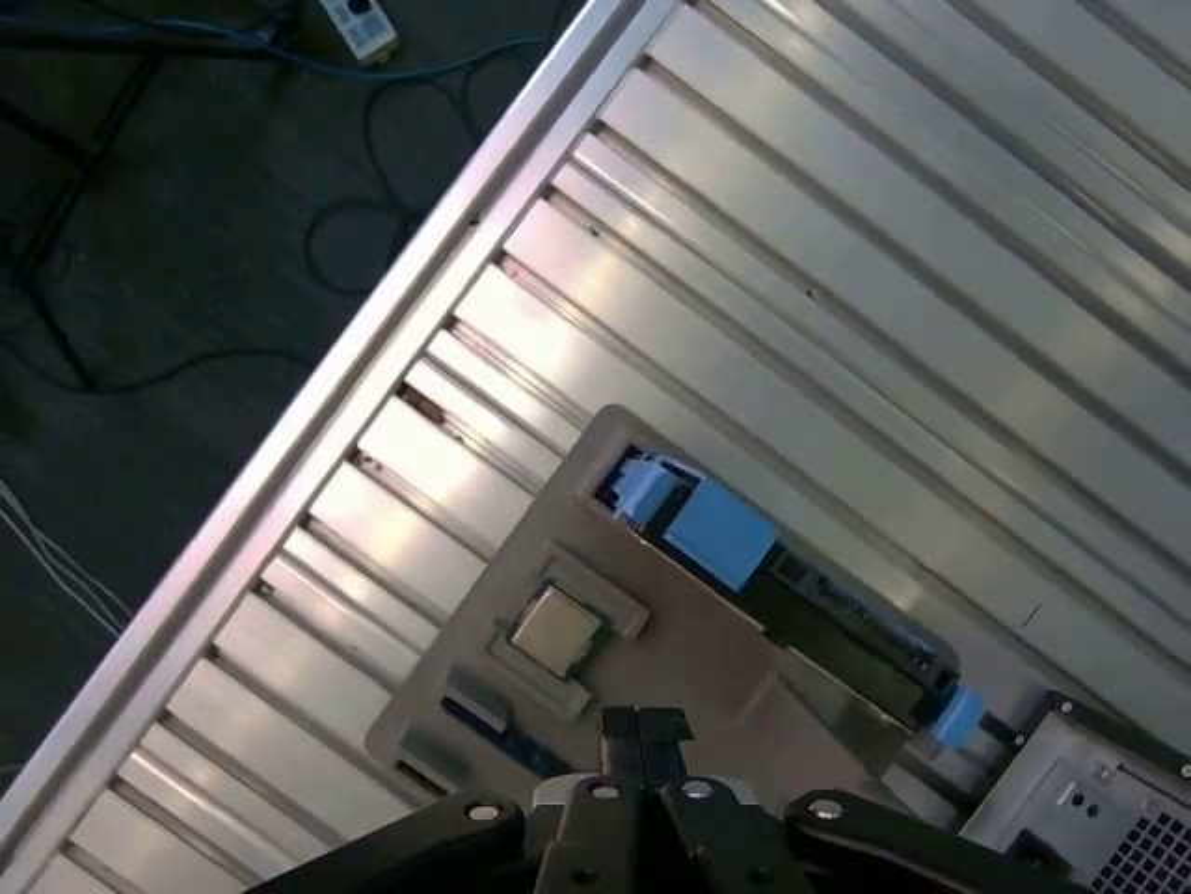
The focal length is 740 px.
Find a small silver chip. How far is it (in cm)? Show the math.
Location: (555, 632)
Endpoints: (534, 660), (577, 604)
Span in pixels = sqrt((577 - 534)^2 + (660 - 604)^2) = 71 px
Actual span: about 3.3 cm
Depth = focal length * actual span / span in pixels = 740 * 3.3 / 71 = 34.4 cm
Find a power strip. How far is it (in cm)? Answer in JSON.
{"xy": [365, 28], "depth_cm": 116.9}
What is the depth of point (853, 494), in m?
0.365
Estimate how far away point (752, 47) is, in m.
0.365
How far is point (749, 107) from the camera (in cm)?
36.2
